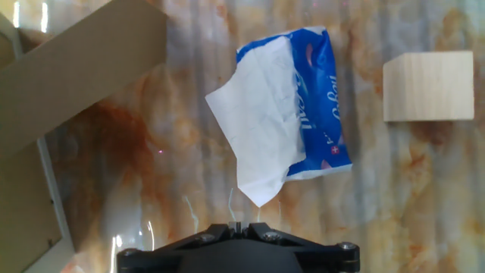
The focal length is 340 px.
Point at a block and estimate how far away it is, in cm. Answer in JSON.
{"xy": [428, 78], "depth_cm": 30.3}
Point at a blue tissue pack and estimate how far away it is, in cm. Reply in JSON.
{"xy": [327, 160], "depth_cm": 31.9}
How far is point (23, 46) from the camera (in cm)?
38.2
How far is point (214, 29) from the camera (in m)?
0.372
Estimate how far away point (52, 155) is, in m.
0.380
